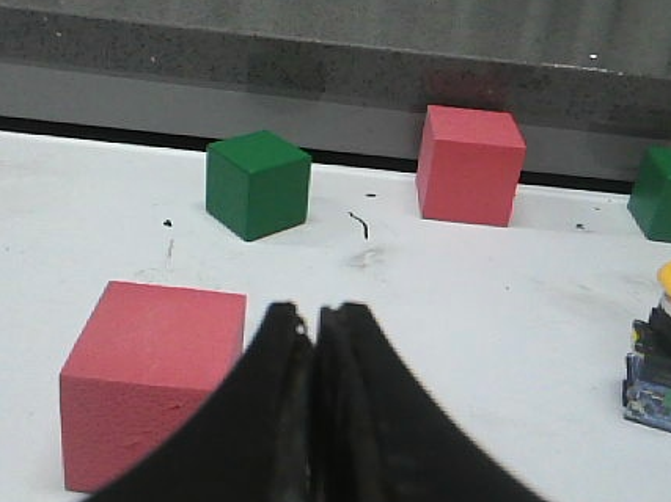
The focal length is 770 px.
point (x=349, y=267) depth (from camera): 46.7 centimeters
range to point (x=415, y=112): 56.3 centimeters
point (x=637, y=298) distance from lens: 47.1 centimeters
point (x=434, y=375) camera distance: 39.3 centimeters
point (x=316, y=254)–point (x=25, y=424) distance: 19.6 centimeters
